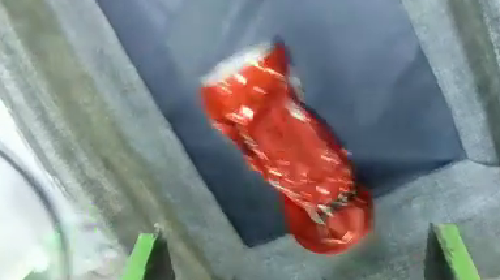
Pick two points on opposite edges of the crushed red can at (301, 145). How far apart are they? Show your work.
Actual span ≈ 4.4 cm
Opposite edges: (258, 171), (330, 129)
Span in pixels = √((330 - 258)² + (171 - 129)²) = 83 px
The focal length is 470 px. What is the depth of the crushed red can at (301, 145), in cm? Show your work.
Depth = focal length · actual span / span in pixels = 470 · 4.4 / 83 = 24.9 cm
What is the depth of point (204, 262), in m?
0.297
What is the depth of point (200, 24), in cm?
26.6
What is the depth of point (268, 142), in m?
0.239
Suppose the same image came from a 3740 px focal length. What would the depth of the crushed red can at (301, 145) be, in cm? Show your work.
Depth = focal length · actual span / span in pixels = 3740 · 4.4 / 83 = 198.3 cm
